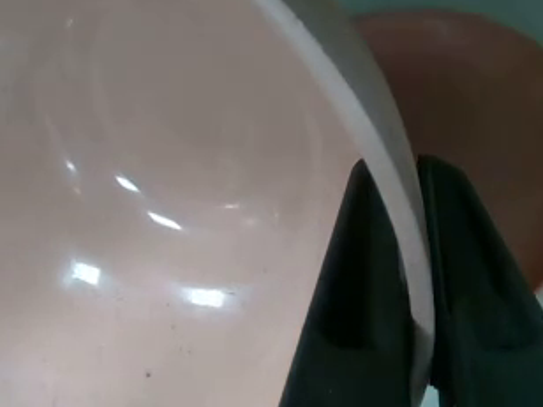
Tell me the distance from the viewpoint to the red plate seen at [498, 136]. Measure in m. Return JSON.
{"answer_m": 0.247}
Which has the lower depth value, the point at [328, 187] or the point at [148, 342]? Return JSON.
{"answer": "point at [328, 187]"}
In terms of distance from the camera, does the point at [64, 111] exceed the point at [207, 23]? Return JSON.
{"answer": true}
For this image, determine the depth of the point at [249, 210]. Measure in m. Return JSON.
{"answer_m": 0.150}
